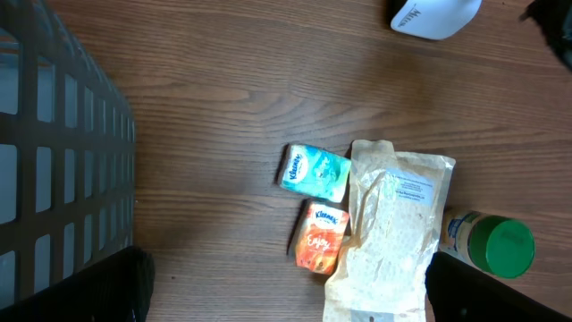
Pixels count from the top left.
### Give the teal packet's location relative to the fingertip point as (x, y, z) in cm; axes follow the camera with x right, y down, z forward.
(3.1, -2.3, 23.2)

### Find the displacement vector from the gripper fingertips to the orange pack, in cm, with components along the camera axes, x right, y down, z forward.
(3.4, 5.8, 23.6)

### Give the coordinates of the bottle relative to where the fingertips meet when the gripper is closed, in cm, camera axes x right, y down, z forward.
(21.8, 5.1, 21.7)

